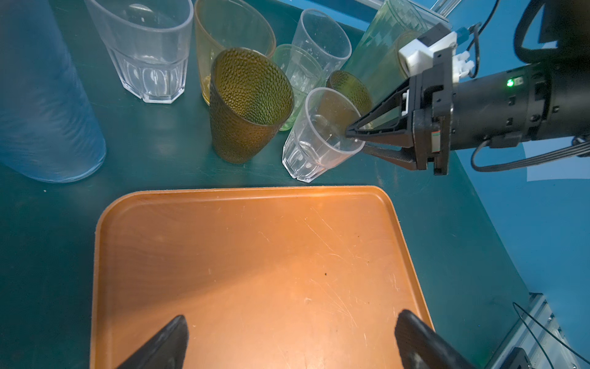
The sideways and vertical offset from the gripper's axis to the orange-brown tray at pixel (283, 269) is 6 mm left and 84 mm down.
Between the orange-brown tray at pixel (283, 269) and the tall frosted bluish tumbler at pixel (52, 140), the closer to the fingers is the orange-brown tray.
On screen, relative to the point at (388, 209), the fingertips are lower.
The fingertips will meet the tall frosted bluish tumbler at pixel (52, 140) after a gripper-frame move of 160 mm left, 61 mm up and 84 mm forward.
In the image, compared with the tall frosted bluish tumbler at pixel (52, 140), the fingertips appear lower.
